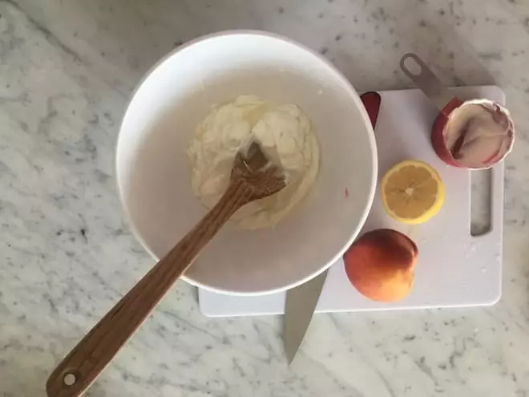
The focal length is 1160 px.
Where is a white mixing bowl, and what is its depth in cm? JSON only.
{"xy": [171, 166], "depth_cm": 110.5}
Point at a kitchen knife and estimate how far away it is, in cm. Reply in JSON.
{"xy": [314, 287], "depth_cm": 113.7}
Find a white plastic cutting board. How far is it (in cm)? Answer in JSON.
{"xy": [434, 237], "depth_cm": 114.7}
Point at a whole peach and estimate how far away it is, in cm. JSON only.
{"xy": [381, 265], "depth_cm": 110.1}
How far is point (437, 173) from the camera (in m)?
1.120
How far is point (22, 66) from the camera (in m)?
1.160
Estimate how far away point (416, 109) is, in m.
1.136
